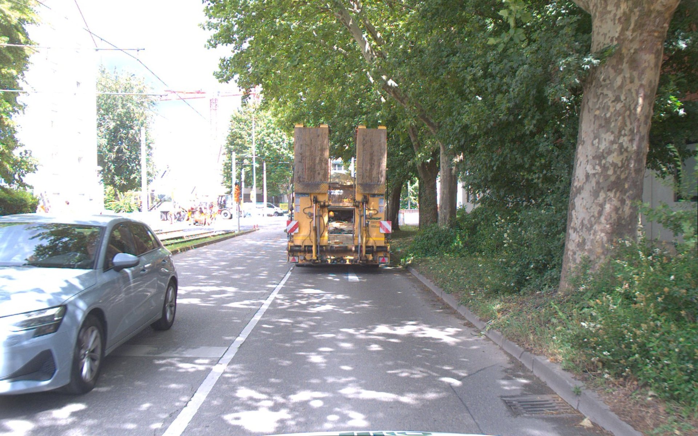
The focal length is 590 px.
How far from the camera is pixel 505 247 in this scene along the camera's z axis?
8.85 m

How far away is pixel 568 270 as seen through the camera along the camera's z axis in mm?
7155

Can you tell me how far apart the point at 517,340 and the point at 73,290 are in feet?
14.6

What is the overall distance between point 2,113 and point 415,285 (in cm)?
2069

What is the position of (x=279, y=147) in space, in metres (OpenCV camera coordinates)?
(-9.50, -7.98, 73.55)

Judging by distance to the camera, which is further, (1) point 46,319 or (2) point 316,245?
(2) point 316,245

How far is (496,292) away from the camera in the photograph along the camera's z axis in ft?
29.7

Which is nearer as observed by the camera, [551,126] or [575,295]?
[575,295]

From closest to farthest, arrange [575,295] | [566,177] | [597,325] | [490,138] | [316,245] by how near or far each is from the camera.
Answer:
[597,325] < [575,295] < [566,177] < [490,138] < [316,245]

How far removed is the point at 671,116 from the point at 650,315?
3.05m

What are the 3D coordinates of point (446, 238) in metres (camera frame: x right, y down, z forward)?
(2.61, 0.66, 16.70)

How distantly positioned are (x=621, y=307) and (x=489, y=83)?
377 cm

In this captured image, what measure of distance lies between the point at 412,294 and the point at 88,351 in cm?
681

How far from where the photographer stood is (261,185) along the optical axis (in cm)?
7756

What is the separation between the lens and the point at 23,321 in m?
4.61

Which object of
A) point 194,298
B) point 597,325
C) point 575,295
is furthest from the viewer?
point 194,298

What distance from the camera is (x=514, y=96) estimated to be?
763 cm

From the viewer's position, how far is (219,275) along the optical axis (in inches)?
536

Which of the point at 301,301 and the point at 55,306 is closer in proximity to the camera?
the point at 55,306

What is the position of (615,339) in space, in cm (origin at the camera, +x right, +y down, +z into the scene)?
(198, 90, 446)

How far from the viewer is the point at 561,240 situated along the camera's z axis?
780cm

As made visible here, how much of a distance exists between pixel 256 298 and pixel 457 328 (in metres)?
3.99

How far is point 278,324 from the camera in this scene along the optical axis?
8.01m
